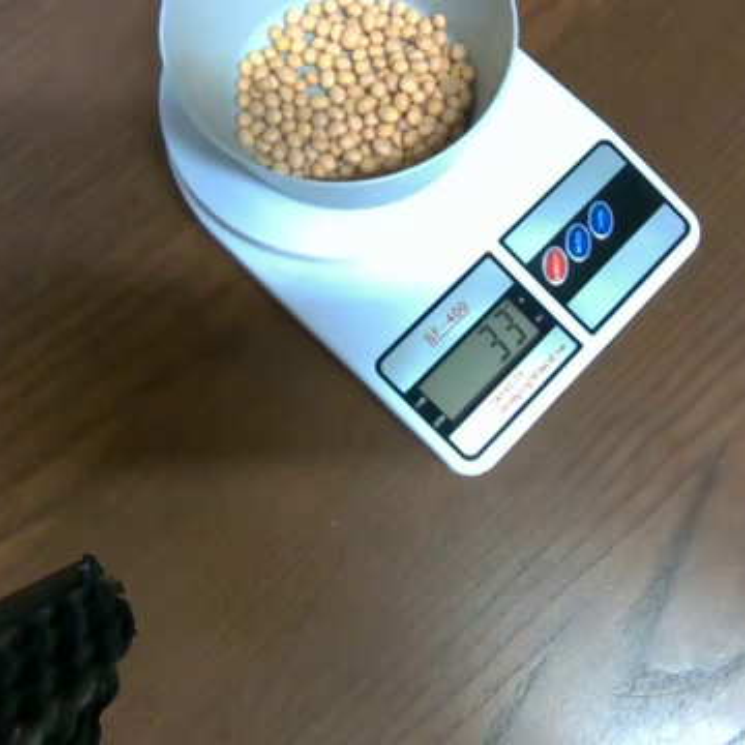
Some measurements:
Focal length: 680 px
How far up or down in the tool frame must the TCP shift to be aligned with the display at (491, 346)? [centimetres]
down 3.8
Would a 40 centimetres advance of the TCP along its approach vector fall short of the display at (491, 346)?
No.
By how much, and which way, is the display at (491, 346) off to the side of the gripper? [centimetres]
right 1.6
